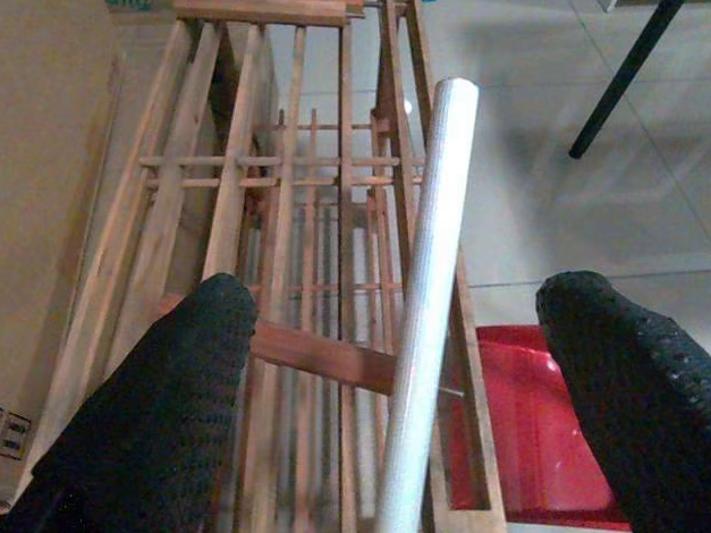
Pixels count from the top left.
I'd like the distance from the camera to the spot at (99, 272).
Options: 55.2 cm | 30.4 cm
30.4 cm
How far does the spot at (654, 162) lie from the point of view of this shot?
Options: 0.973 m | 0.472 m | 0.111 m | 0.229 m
0.973 m
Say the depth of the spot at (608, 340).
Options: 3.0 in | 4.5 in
3.0 in
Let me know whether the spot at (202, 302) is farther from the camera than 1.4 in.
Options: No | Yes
Yes
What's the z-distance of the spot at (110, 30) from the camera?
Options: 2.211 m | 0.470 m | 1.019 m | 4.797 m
0.470 m
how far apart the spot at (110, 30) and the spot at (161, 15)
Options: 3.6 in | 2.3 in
3.6 in
